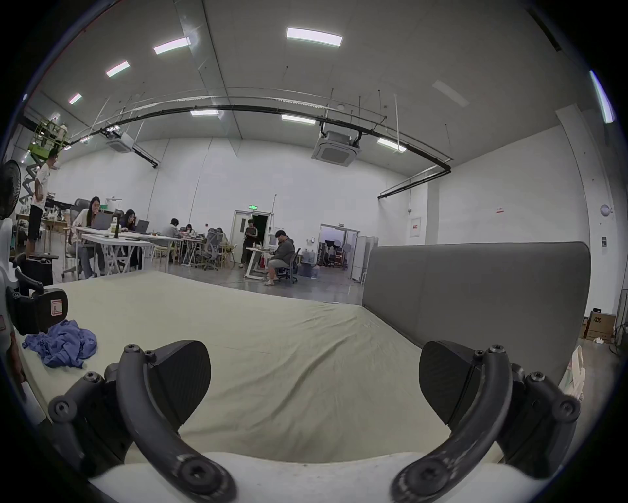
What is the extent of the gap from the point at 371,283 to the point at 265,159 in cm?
733.0

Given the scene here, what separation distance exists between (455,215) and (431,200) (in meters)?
1.32

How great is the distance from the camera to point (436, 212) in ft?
22.83

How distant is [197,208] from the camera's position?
21.251ft

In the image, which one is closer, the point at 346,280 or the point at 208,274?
the point at 208,274

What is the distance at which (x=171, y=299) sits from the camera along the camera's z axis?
0.85m

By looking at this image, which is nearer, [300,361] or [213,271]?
[300,361]

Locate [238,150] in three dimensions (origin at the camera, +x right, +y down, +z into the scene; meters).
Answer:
(-3.187, -4.282, 6.748)

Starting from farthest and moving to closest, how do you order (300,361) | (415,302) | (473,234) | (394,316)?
1. (473,234)
2. (394,316)
3. (415,302)
4. (300,361)

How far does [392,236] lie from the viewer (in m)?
7.97

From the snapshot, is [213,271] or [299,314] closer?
[299,314]

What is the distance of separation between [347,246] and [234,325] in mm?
7713

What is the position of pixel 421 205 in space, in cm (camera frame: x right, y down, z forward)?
(480.3, -205.4, 729.2)

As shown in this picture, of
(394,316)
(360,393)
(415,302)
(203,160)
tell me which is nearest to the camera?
(360,393)

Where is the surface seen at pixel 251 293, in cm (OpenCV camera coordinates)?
(-49.0, 32.7, 138.8)

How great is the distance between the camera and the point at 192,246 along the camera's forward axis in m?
4.69

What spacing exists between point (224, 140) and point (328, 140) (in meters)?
5.71

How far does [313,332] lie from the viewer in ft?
2.78

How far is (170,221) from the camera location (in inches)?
246.10

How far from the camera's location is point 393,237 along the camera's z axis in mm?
7971

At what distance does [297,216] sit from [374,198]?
11.587ft

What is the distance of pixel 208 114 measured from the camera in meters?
4.58

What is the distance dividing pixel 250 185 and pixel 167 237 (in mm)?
5338
